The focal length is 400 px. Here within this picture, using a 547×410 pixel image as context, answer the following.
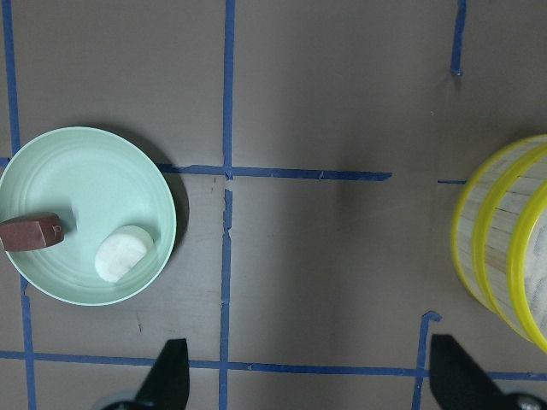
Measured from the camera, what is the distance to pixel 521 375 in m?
0.49

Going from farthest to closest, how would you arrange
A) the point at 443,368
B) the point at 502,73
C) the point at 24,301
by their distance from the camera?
1. the point at 24,301
2. the point at 502,73
3. the point at 443,368

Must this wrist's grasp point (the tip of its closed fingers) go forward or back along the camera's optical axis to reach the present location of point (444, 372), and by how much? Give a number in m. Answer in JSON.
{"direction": "back", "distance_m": 0.026}

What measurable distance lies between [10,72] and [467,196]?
0.52m

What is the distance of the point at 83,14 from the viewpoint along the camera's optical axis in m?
0.43

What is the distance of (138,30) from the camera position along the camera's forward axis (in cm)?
42.8

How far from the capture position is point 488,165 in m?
0.42

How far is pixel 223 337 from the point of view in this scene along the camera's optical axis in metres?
0.48

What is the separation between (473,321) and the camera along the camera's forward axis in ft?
1.56

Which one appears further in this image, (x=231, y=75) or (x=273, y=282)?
(x=273, y=282)

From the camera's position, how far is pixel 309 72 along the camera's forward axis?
1.421ft

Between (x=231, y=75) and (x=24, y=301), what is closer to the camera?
(x=231, y=75)

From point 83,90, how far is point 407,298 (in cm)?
44.1

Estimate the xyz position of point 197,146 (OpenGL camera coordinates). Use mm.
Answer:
(-88, 68, -447)

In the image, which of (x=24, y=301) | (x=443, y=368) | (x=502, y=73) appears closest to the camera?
(x=443, y=368)

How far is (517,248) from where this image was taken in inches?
13.35

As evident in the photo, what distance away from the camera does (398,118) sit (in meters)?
0.44

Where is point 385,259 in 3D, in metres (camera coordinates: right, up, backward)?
(0.129, -0.062, -0.465)

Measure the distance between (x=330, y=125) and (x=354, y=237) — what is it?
0.432 ft

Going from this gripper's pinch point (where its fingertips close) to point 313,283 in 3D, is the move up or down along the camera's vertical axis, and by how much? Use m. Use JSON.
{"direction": "down", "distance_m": 0.034}

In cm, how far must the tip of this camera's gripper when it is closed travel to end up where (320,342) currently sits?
34.3

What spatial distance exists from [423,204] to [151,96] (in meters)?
0.33

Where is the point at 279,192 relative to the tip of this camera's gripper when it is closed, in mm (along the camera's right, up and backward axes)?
(-9, 73, -294)

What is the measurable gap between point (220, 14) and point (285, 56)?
3.25 inches

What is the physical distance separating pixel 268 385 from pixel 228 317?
10.2 cm

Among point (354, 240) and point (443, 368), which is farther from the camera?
point (354, 240)

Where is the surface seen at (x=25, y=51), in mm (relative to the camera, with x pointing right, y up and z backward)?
(-275, 170, -433)
